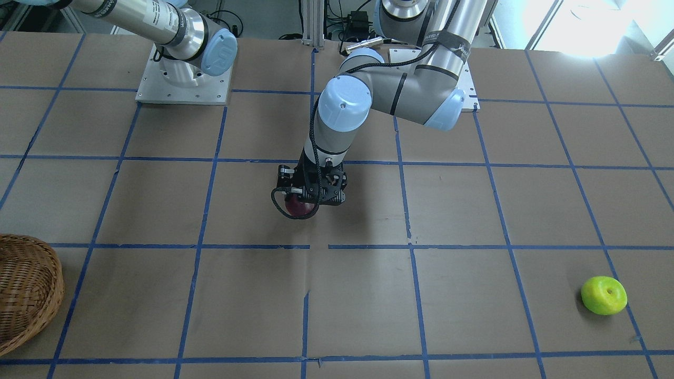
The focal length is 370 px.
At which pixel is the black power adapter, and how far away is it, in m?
(356, 23), 2.231 m
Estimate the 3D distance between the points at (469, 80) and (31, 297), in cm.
124.2
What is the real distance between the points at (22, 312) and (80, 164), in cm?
37.3
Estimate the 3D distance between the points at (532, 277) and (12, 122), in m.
1.386
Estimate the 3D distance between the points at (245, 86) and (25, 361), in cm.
81.8
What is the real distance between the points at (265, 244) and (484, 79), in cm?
84.8
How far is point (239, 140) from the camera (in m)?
0.996
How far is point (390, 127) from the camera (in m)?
1.041
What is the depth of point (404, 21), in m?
0.940
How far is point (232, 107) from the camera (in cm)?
104.7
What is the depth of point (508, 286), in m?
0.829
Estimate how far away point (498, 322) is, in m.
0.788
